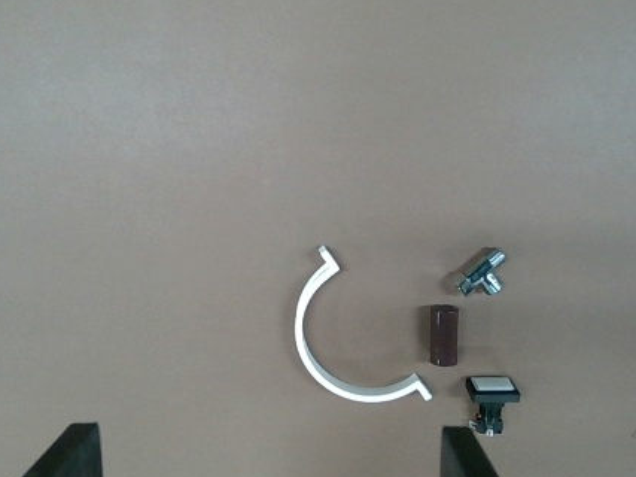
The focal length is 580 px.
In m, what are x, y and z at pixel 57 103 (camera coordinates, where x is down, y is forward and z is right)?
(-0.141, 0.596, -0.273)

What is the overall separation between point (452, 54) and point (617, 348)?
1.204 ft

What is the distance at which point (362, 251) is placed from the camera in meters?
0.621

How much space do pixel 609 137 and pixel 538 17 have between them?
146 mm

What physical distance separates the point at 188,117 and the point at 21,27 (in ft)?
0.634

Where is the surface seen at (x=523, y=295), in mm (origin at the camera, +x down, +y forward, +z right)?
(62, 629, 223)

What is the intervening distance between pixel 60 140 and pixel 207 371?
11.58 inches

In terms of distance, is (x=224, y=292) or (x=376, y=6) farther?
(x=224, y=292)

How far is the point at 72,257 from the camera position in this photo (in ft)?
2.030

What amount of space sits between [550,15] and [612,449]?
0.480 meters

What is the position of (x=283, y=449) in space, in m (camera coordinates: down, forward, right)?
(0.239, 0.651, -0.039)

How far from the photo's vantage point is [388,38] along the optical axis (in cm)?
59.0

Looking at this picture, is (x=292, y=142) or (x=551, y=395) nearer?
(x=292, y=142)

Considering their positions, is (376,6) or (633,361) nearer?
(376,6)

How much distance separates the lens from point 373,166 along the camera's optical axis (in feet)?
1.996

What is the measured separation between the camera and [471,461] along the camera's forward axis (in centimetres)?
13.2

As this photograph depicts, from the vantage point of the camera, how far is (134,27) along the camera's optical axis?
586 millimetres

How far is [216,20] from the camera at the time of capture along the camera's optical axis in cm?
58.6

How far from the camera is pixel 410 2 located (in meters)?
0.586

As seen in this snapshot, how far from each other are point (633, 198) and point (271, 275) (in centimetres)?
39.4

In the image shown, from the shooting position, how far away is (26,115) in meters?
0.597
